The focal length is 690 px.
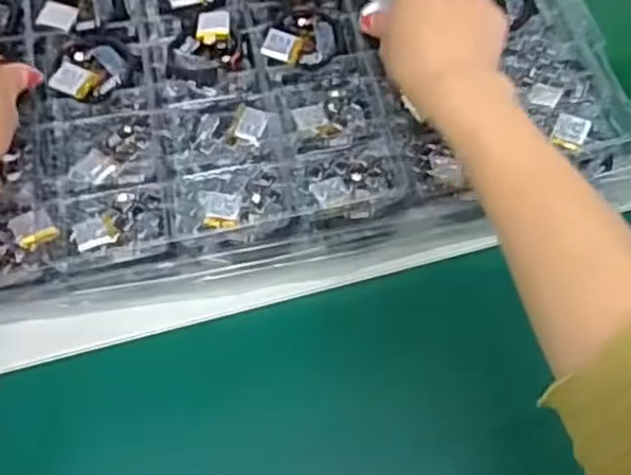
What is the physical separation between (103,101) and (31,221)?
90 millimetres

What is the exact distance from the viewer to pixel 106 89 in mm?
463

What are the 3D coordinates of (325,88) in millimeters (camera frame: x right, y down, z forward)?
(9, -97, 468)

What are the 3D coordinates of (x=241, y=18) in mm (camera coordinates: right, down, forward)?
(-47, -146, 489)

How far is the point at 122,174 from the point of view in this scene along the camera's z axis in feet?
1.450

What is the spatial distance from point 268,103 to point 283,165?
0.175 ft

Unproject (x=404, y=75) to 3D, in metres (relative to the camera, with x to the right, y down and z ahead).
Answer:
(0.051, -0.088, 0.386)

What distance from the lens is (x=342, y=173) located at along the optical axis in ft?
1.403

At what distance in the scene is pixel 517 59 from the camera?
1.609 ft

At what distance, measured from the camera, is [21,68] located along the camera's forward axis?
1.461 ft

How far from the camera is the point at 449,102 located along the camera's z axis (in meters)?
0.360

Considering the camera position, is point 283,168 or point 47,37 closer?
point 283,168

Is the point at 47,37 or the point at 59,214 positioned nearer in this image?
the point at 59,214

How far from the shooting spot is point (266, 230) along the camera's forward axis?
16.41 inches

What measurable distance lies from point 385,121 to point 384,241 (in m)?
0.080

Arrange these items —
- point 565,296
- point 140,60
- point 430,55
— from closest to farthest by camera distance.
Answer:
point 565,296 < point 430,55 < point 140,60

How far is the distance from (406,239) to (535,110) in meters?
0.120

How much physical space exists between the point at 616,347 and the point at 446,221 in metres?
0.175

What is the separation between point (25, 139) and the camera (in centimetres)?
45.4

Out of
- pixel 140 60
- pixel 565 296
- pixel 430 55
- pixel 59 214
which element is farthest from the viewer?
pixel 140 60

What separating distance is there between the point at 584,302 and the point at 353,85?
240mm

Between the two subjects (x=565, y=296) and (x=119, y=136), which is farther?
(x=119, y=136)

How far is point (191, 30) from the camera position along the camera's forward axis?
0.484 m
